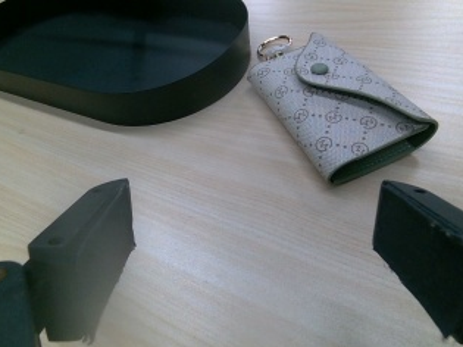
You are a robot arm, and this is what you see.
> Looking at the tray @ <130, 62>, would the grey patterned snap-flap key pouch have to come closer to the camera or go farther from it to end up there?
Farther.
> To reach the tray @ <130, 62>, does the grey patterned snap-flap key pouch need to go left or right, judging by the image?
Left.
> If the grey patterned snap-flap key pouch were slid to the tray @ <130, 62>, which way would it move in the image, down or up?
Up.
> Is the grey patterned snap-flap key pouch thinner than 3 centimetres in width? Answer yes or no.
No.
